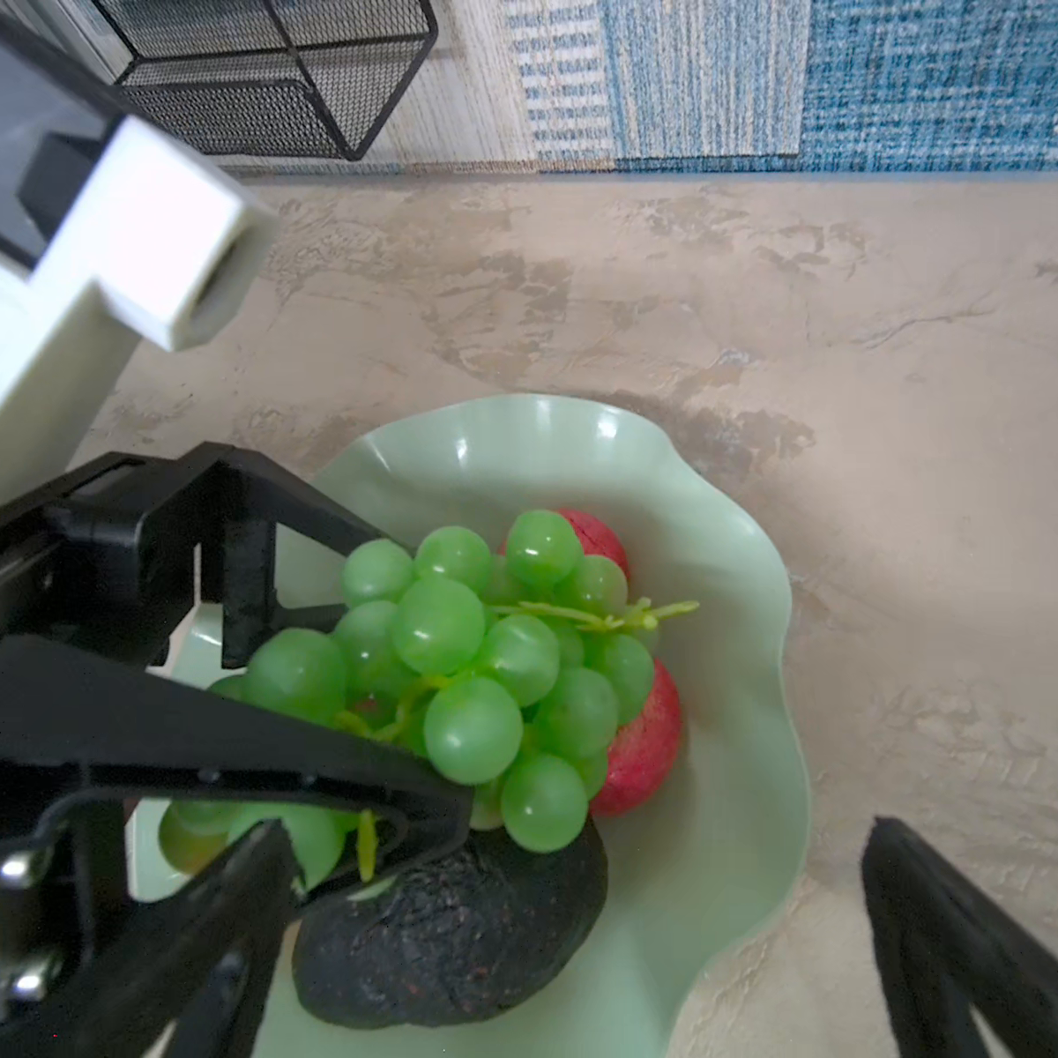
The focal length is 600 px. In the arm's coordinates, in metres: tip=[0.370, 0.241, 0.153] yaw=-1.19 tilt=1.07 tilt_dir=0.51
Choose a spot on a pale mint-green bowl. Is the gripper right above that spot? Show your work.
Pale mint-green bowl: pixel (708, 850)
Going straight down, the gripper lands at: (646, 898)
Error right in the image ≈ 0.018 m
Error up in the image ≈ 0.011 m
Image right, in the arm's axes = (cos(yaw), sin(yaw)) = (cos(-1.19), sin(-1.19)) = (0.372, -0.928)
Image up, in the arm's axes = (-sin(yaw), cos(yaw)) = (0.928, 0.372)
Move = error right × image right + error up × image up = 0.018 × (0.372, -0.928) + 0.011 × (0.928, 0.372) = (0.017, -0.013) m
Target = tip + move = (0.370, 0.241) + (0.017, -0.013) = (0.387, 0.228) m
Length of the move = √(0.017² + (-0.013)²) = 0.021 m
Lined up (within 0.02 m)? 0.021 ≥ 0.02, so no
